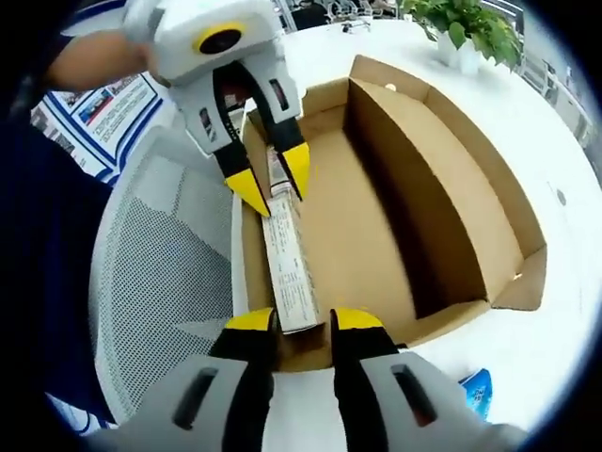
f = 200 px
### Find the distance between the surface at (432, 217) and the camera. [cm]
about 13.9 centimeters

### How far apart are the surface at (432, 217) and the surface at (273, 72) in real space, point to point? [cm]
about 16.8 centimeters

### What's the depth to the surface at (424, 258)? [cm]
about 16.1 centimeters

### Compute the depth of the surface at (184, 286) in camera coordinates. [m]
about 0.212 meters

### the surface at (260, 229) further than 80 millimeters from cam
yes

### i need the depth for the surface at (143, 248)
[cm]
about 18.8 centimeters

